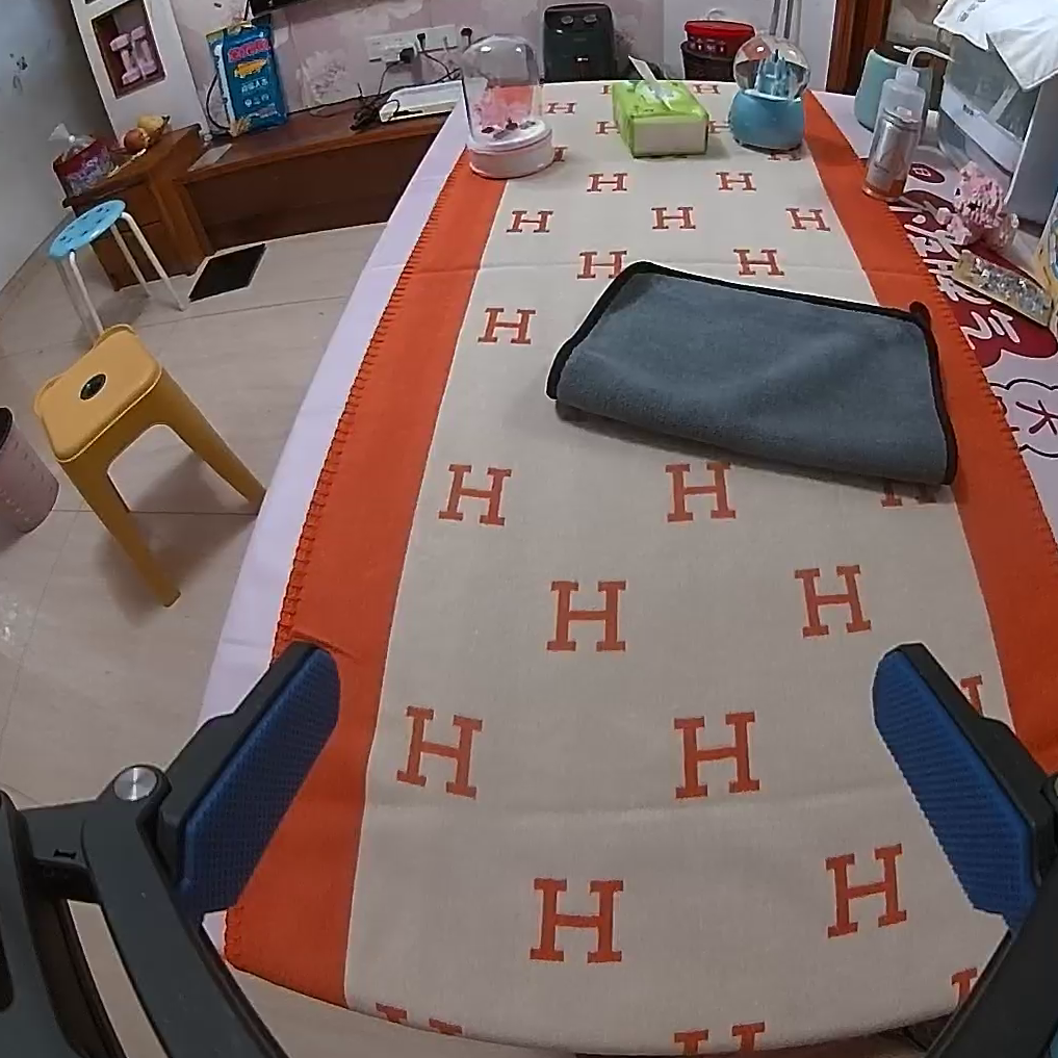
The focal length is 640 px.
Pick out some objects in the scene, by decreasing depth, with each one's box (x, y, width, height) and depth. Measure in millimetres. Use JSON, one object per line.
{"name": "blue plastic stool", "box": [48, 200, 138, 141], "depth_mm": 1455}
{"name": "yellow plastic stool", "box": [34, 325, 231, 282], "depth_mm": 931}
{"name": "clear pump bottle", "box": [863, 50, 64, 149], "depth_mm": 695}
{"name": "green tissue pack", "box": [611, 80, 98, 77], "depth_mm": 680}
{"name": "glass dome", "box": [733, 33, 77, 67], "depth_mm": 662}
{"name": "glass dome", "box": [460, 35, 84, 113], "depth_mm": 621}
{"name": "gray folded towel", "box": [547, 262, 409, 223], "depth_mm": 453}

